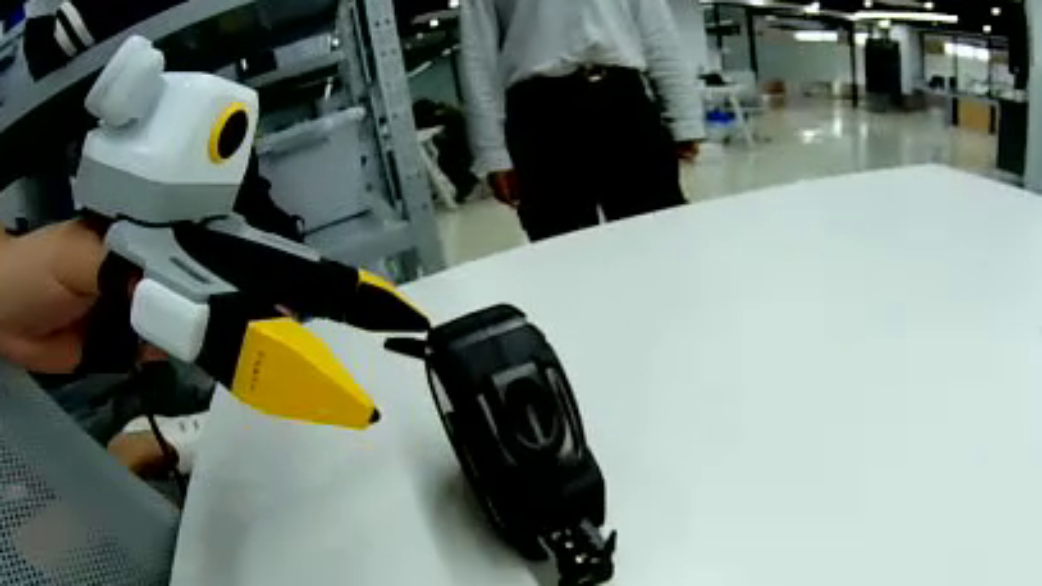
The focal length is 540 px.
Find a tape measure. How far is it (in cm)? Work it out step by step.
Location: (521, 423)
Edge pixels: (453, 320), (605, 580)
Size in pixels = sqrt((605 - 453)**2 + (580 - 320)**2) = 301 px
True size ~ 12.5 cm
Depth = focal length * true size / size in pixels = 540 * 12.5 / 301 = 22.4 cm
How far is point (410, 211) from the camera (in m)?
1.076
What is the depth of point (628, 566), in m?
0.216
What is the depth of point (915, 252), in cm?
45.4
